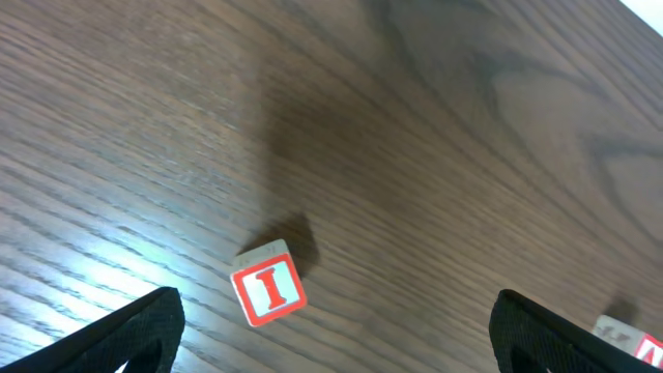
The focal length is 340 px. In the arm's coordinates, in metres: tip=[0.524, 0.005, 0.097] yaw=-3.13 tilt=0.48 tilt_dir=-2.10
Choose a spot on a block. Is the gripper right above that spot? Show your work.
Block: pixel (265, 280)
Where the gripper would land: (287, 238)
Error right in the picture ≈ -0.014 m
Error up in the picture ≈ -0.016 m
Picture right, in the arm's axes = (cos(yaw), sin(yaw)) = (cos(-3.13), sin(-3.13)) = (-1.000, -0.012)
Picture up, in the arm's axes = (-sin(yaw), cos(yaw)) = (0.012, -1.000)
Move = error right · picture right + error up · picture up = -0.014 · (-1.000, -0.012) + (-0.016) · (0.012, -1.000) = (0.014, 0.016) m
Goal = tip + move = (0.524, 0.005) + (0.014, 0.016) = (0.538, 0.021) m
Distance to move = √(0.014² + 0.016²) = 0.021 m
Lined up (within 0.02 m)? 0.021 ≥ 0.02, so no
